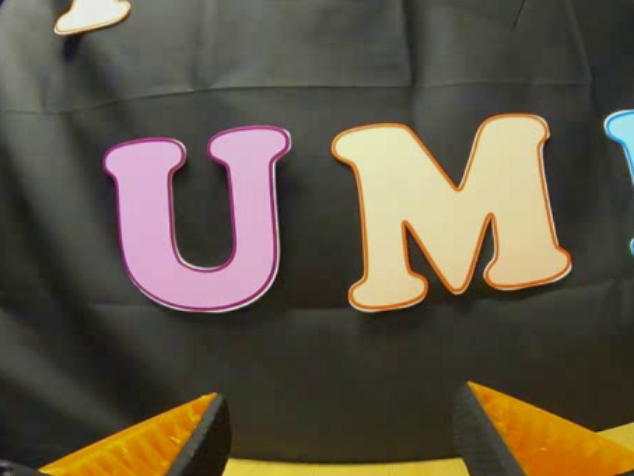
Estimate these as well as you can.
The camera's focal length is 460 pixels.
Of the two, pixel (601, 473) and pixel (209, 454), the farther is pixel (209, 454).
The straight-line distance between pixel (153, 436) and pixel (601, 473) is 11.9 cm.
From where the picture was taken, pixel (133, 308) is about 66.4 cm away.
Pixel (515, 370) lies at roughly 61.6 cm from the camera.
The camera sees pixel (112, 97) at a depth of 67.9 cm.
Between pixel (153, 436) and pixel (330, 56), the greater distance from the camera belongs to pixel (330, 56).
